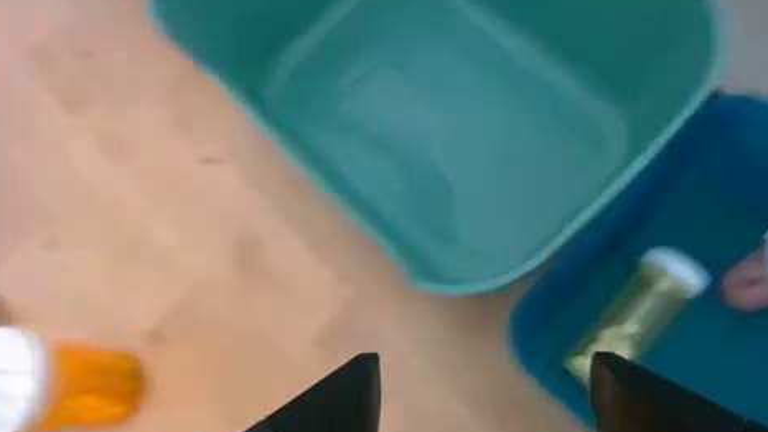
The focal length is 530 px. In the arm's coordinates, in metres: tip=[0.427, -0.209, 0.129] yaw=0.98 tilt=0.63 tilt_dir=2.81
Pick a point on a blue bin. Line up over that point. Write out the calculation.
Blue bin: at (747, 170)
Where the gripper would land: (510, 395)
Gap right in the image ≈ 0.097 m
Gap up in the image ≈ 0.085 m
Image right, in the arm's axes = (cos(yaw), sin(yaw)) = (cos(0.98), sin(0.98)) = (0.557, 0.830)
Image up, in the arm's axes = (-sin(yaw), cos(yaw)) = (-0.830, 0.557)
Move = gap right × image right + gap up × image up = 0.097 × (0.557, 0.830) + 0.085 × (-0.830, 0.557) = (-0.017, 0.128) m
Target = tip + move = (0.427, -0.209) + (-0.017, 0.128) = (0.410, -0.081) m
Length of the move = √((-0.017)² + 0.128²) = 0.129 m
Lined up already (within 0.02 m)? 0.129 ≥ 0.02, so no
